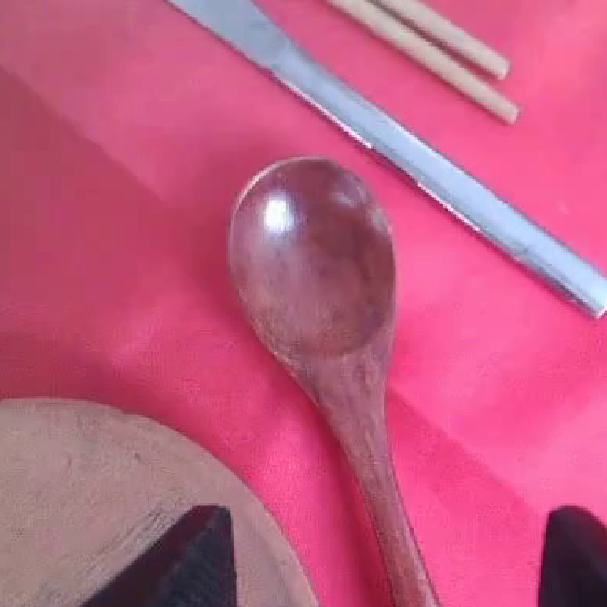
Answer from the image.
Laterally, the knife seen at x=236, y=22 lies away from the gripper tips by 4.1 cm to the left.
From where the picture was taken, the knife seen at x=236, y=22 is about 21.4 cm away.
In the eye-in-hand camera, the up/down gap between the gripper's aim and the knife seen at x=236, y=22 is 8.2 cm up.
